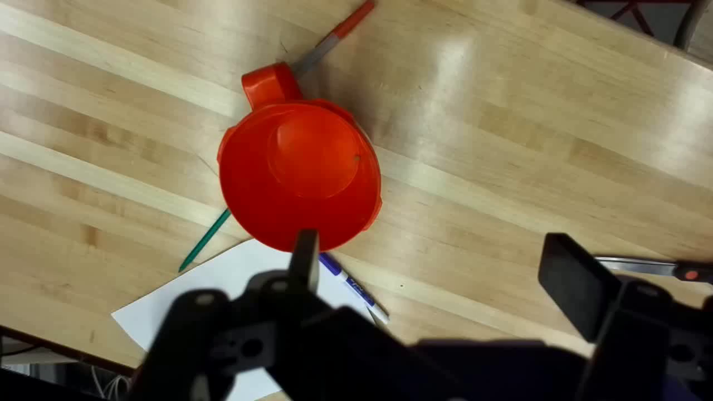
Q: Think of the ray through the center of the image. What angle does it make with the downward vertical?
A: 24°
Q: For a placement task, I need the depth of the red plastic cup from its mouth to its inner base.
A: 7.9 cm
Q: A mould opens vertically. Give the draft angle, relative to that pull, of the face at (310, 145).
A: 86°
